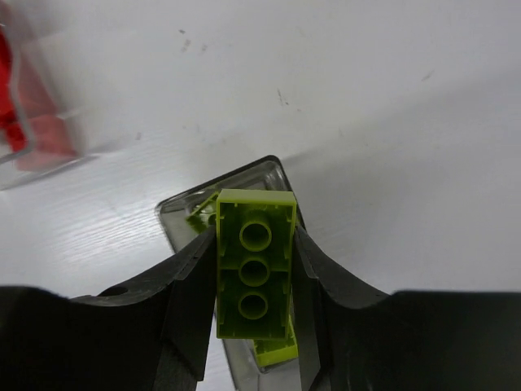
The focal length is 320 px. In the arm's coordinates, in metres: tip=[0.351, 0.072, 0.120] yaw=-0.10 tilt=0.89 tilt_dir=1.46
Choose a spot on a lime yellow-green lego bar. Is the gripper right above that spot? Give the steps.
Lime yellow-green lego bar: at (255, 264)
Going straight down, the gripper lands at: (255, 234)
Gap right in the image ≈ 0.000 m
Gap up in the image ≈ -0.012 m
Image right, in the arm's axes = (cos(yaw), sin(yaw)) = (cos(-0.10), sin(-0.10)) = (0.995, -0.100)
Image up, in the arm's axes = (-sin(yaw), cos(yaw)) = (0.100, 0.995)
Move = gap right × image right + gap up × image up = 0.000 × (0.995, -0.100) + (-0.012) × (0.100, 0.995) = (-0.001, -0.012) m
New position = tip + move = (0.351, 0.072) + (-0.001, -0.012) = (0.350, 0.060) m
Length of the move = √((-0.001)² + (-0.012)²) = 0.012 m
Lined up (within 0.02 m)? 0.012 < 0.02, so yes
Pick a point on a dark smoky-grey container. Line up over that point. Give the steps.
Dark smoky-grey container: at (181, 213)
Going straight down, the gripper lands at: (255, 234)
Gap right in the image ≈ -0.047 m
Gap up in the image ≈ 0.006 m
Image right, in the arm's axes = (cos(yaw), sin(yaw)) = (cos(-0.10), sin(-0.10)) = (0.995, -0.100)
Image up, in the arm's axes = (-sin(yaw), cos(yaw)) = (0.100, 0.995)
Move = gap right × image right + gap up × image up = -0.047 × (0.995, -0.100) + 0.006 × (0.100, 0.995) = (-0.046, 0.011) m
New position = tip + move = (0.351, 0.072) + (-0.046, 0.011) = (0.305, 0.083) m
Length of the move = √((-0.046)² + 0.011²) = 0.047 m
Lined up already (within 0.02 m)? 0.047 ≥ 0.02, so no
